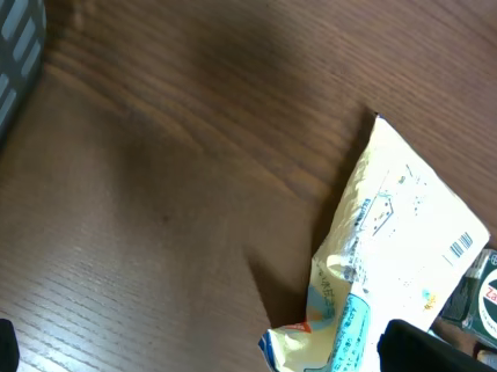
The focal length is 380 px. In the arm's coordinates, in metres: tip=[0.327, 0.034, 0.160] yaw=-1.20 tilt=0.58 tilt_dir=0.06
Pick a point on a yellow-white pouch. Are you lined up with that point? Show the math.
Yellow-white pouch: at (407, 239)
Spot straight below the gripper: (145, 279)
Gap right in the image ~ 0.169 m
Gap up in the image ~ 0.029 m
Image right, in the arm's axes = (cos(yaw), sin(yaw)) = (cos(-1.20), sin(-1.20)) = (0.362, -0.932)
Image up, in the arm's axes = (-sin(yaw), cos(yaw)) = (0.932, 0.362)
Move = gap right * image right + gap up * image up = 0.169 * (0.362, -0.932) + 0.029 * (0.932, 0.362) = (0.088, -0.147) m
New position = tip + move = (0.327, 0.034) + (0.088, -0.147) = (0.415, -0.113) m
Length of the move = sqrt(0.088**2 + (-0.147)**2) = 0.171 m
Lined up (within 0.02 m)? 0.171 >= 0.02, so no
